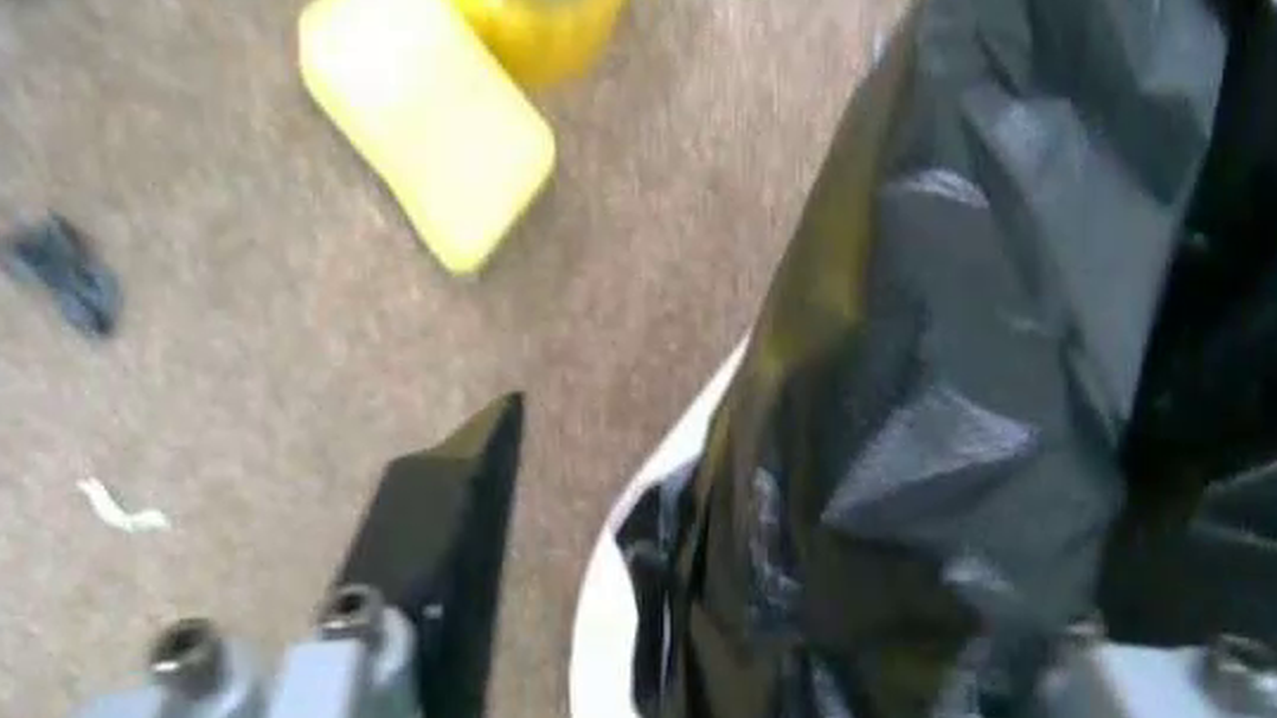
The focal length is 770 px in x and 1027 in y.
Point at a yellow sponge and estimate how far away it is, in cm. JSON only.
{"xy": [396, 67], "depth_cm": 34.8}
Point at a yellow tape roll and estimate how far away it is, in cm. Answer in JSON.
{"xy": [546, 27], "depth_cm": 36.7}
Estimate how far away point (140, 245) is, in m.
0.317
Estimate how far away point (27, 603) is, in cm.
28.8
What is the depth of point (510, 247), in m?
0.379
